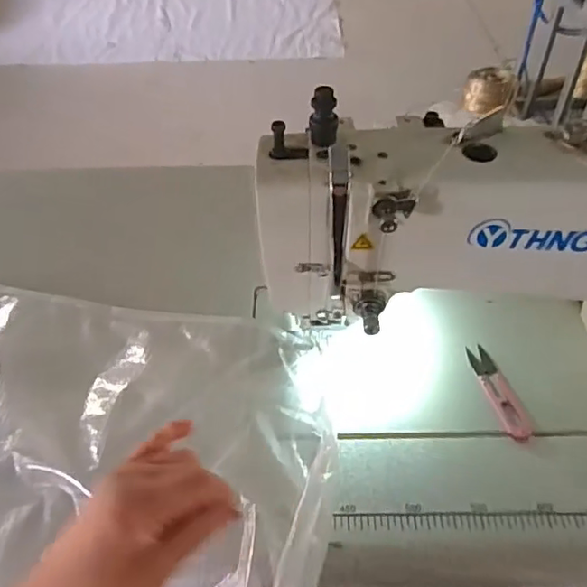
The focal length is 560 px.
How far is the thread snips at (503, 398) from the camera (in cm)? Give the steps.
Edge pixels: (477, 345), (528, 439)
True span ≈ 9.7 cm
Apparent span = √((528 - 477)² + (439 - 345)²) = 107 px
Depth = focal length · true span / apparent span = 560 · 9.7 / 107 = 50.8 cm
